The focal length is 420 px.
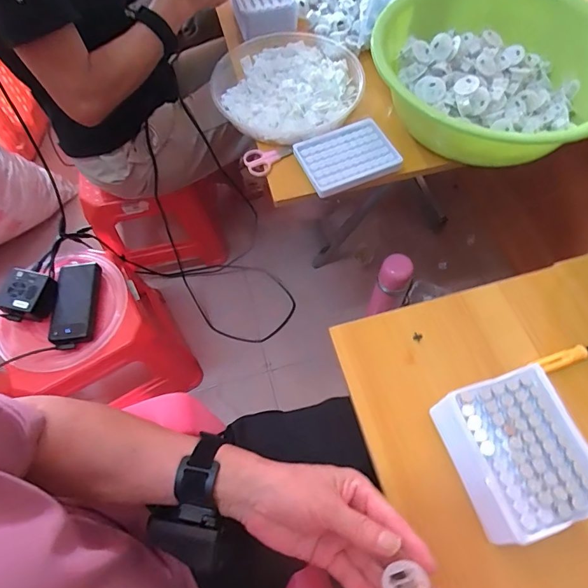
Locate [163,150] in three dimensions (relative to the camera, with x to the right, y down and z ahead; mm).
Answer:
(-223, -246, 715)

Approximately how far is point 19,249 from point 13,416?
84.2 cm

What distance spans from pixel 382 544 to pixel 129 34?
2.055 ft

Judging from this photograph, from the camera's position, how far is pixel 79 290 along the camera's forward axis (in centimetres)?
72.9

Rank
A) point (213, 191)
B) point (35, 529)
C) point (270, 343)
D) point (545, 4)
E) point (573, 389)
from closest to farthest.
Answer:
point (35, 529) → point (573, 389) → point (545, 4) → point (270, 343) → point (213, 191)

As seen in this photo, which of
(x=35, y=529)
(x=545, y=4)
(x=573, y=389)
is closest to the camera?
(x=35, y=529)

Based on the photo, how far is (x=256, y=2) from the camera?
25.59 inches

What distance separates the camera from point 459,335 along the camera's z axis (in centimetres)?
46.9

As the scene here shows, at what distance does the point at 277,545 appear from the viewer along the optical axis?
1.134ft

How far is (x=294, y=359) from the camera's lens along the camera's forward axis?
3.177ft

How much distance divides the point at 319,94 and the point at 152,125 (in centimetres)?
27.6

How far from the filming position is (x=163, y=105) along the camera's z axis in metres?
0.702

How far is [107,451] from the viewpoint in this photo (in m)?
0.360

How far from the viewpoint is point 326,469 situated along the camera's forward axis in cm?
35.0

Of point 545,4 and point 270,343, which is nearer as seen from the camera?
point 545,4

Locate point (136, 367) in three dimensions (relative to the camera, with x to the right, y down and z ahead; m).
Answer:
(-0.288, 0.135, 0.761)

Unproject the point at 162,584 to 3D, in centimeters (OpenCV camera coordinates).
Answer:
(-12.0, 26.5, 37.7)

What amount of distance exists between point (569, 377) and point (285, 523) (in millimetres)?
345

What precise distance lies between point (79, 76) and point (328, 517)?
1.874 ft

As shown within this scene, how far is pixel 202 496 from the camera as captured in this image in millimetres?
352

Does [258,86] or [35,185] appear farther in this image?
[35,185]

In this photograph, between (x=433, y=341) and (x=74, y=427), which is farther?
(x=433, y=341)

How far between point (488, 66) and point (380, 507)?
0.561 m
